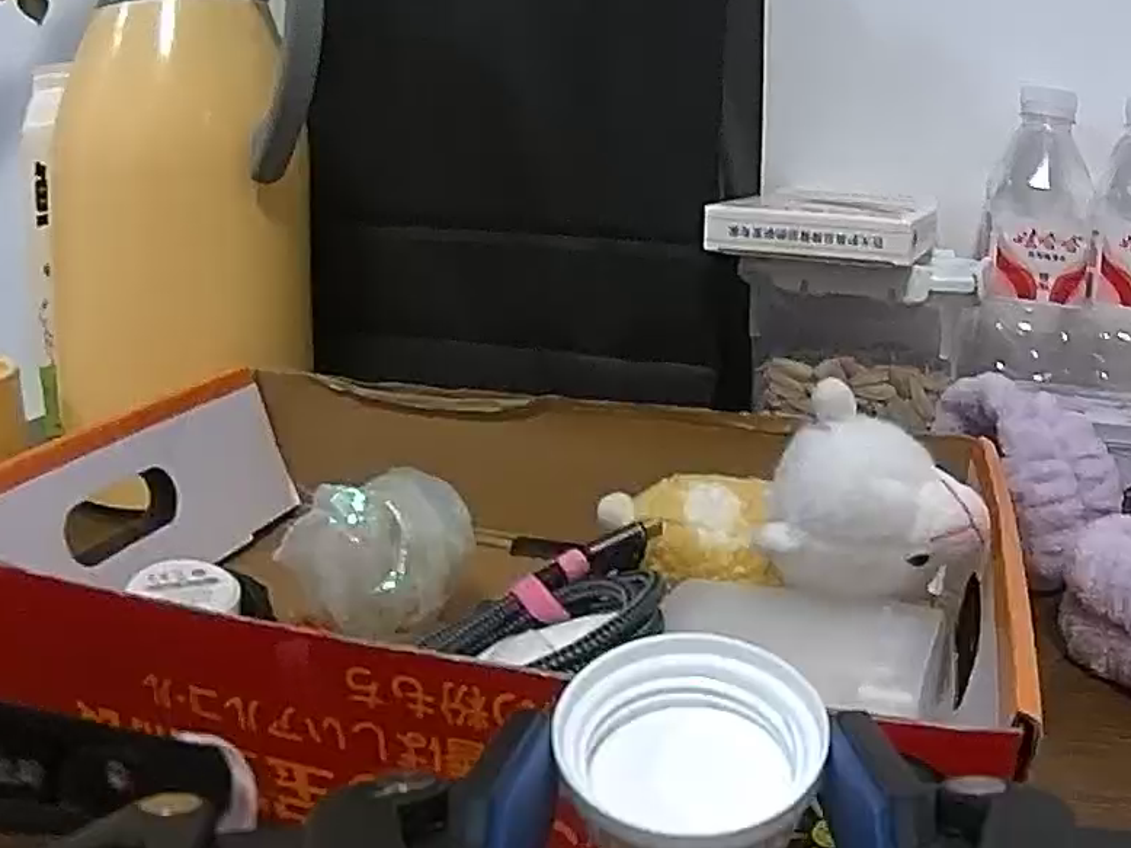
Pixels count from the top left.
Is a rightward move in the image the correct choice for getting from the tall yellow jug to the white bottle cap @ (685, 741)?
yes
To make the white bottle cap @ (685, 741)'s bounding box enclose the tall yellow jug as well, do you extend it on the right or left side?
left
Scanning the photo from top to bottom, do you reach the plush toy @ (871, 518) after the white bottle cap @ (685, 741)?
no
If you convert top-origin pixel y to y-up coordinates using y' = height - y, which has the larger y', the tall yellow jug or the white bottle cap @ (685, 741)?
the tall yellow jug
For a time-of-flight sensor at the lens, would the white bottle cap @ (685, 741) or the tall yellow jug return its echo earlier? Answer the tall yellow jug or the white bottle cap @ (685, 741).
the white bottle cap
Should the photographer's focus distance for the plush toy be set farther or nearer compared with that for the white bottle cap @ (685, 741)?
farther
